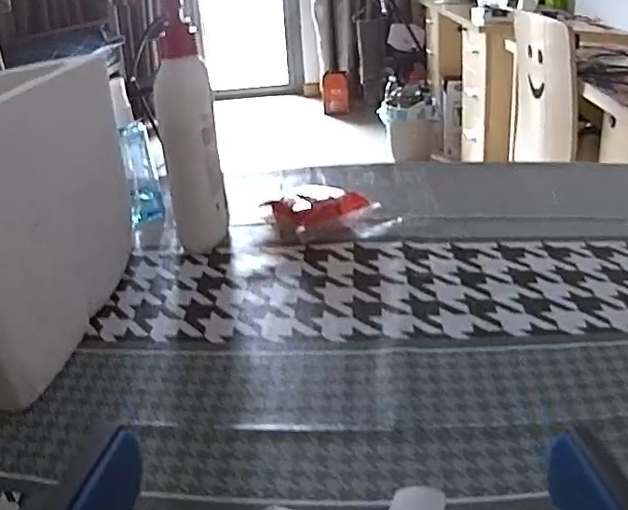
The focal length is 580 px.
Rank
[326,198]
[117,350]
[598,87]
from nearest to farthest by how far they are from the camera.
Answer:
[117,350], [326,198], [598,87]

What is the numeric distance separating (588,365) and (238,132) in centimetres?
311.9

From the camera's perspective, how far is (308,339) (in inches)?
13.02

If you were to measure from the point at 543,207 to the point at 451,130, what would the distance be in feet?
7.105

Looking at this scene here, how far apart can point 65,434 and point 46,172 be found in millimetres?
144

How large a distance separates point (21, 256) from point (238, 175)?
0.311m

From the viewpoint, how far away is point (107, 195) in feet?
1.218

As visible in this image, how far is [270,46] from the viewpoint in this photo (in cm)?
379.9

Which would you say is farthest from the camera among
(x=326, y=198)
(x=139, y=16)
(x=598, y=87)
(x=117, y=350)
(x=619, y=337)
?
(x=139, y=16)

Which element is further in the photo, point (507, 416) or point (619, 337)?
point (619, 337)

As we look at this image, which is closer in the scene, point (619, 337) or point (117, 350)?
point (619, 337)

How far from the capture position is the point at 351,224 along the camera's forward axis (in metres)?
0.451

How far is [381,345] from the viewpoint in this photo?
1.046 feet

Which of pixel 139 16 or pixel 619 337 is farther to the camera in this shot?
pixel 139 16

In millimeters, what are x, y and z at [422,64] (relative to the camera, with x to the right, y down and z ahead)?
(594, -1061, 3024)

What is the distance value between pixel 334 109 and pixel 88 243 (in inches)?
125.86

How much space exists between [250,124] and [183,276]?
10.076 ft

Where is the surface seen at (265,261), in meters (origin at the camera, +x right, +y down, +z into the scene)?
(-0.035, 0.005, 0.414)

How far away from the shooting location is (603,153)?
914 mm

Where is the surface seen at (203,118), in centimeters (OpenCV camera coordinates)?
(-7.8, -9.6, 39.3)

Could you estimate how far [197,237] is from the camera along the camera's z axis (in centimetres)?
42.4

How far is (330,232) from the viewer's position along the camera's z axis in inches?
17.48

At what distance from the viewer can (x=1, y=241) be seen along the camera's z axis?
0.858ft
